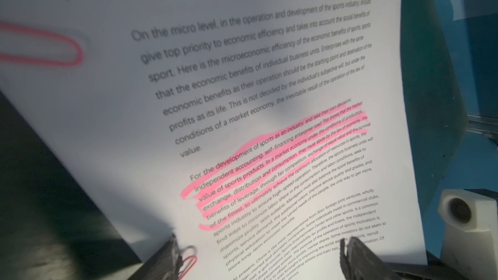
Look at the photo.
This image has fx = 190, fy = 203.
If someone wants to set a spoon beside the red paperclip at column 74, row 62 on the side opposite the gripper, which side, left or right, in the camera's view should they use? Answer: Left
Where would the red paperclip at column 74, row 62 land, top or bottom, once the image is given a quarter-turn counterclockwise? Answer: Bottom
